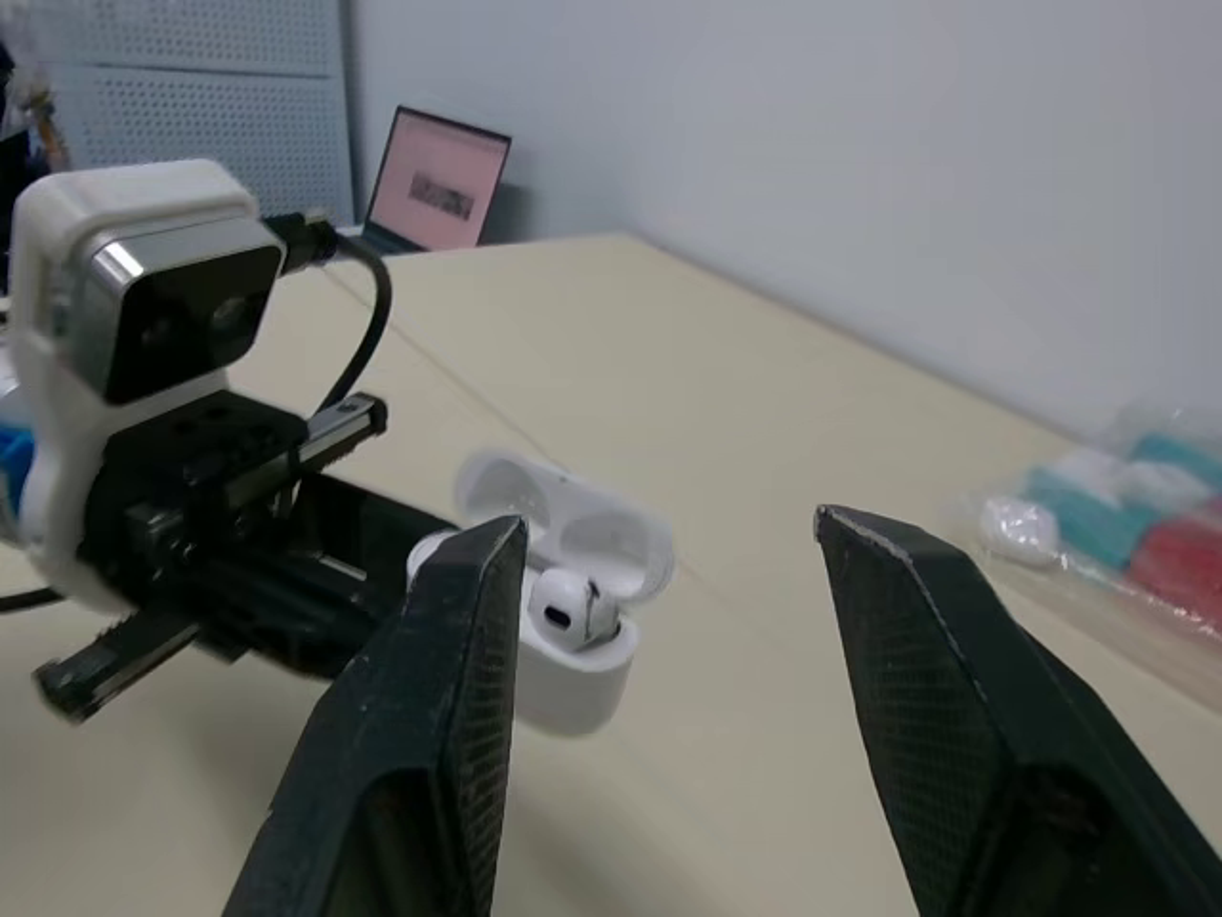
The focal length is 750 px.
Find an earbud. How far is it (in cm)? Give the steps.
Pixel: (569, 612)
Edge pixels: (538, 579), (600, 641)
Apparent size = √((600 - 538)² + (641 - 579)²) = 88 px
True size ≈ 1.7 cm
Depth = focal length · true size / apparent size = 750 · 1.7 / 88 = 14.5 cm
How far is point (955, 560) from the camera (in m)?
0.077
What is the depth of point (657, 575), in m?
0.146
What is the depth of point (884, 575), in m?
0.081
